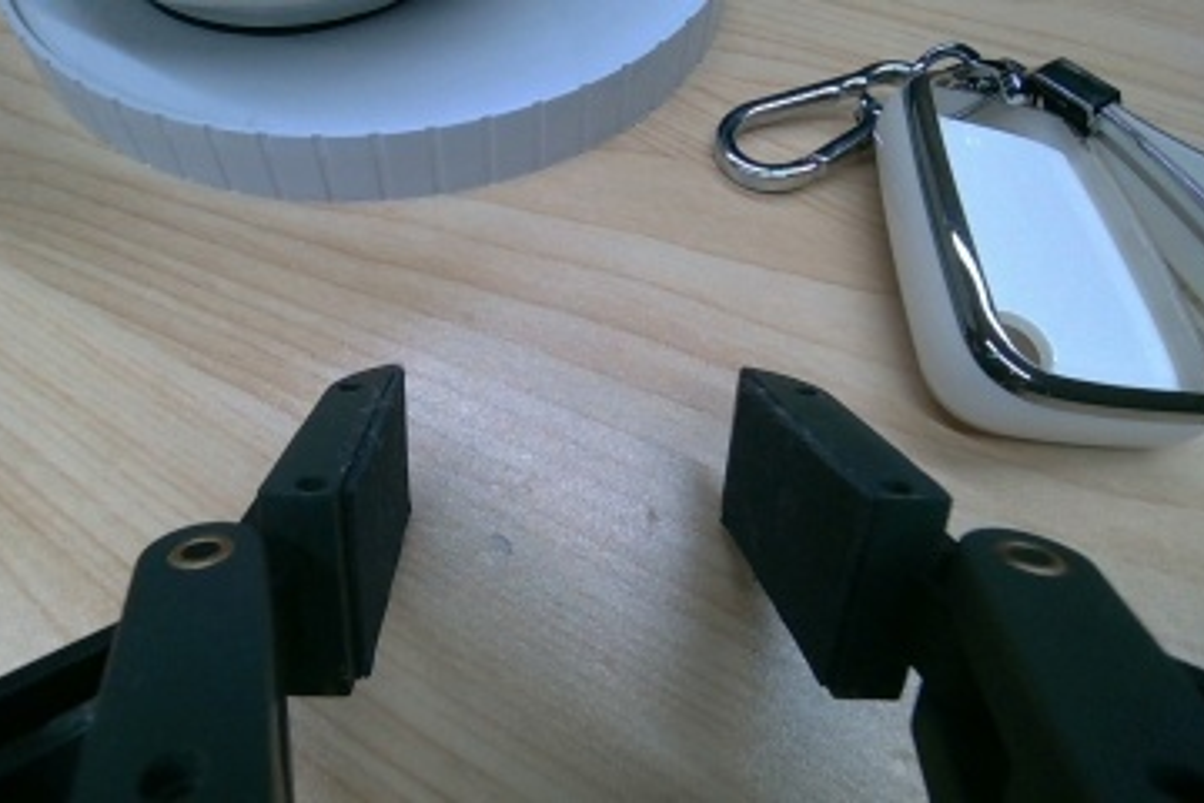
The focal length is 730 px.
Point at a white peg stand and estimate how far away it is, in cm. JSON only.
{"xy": [429, 98], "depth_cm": 13.3}
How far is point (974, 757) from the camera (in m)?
0.061
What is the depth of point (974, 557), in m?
0.063
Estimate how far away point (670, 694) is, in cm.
9.5
